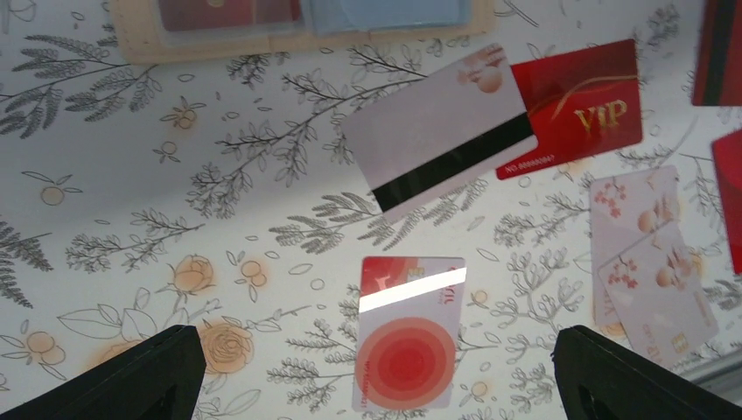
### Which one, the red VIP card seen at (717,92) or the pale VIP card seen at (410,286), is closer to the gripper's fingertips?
pale VIP card

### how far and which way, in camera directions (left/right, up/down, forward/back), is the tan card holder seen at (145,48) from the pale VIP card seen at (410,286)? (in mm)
left by 110; up by 104; back by 43

